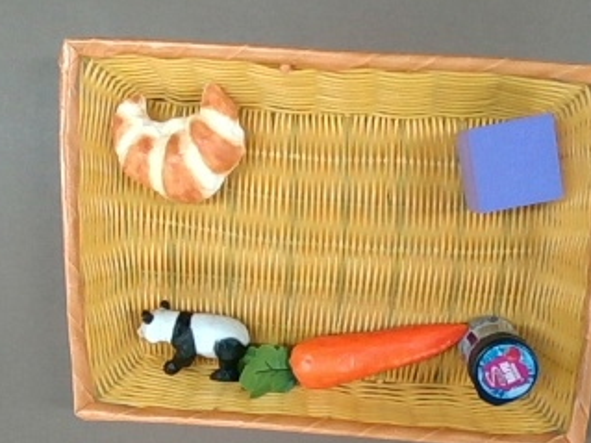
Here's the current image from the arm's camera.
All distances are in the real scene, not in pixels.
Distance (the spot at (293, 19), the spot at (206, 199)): 16 cm
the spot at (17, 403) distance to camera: 62 cm
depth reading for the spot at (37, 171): 60 cm
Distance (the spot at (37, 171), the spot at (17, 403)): 20 cm
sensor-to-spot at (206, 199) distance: 59 cm
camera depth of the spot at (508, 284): 57 cm
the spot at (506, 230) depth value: 57 cm
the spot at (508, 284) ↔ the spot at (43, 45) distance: 42 cm
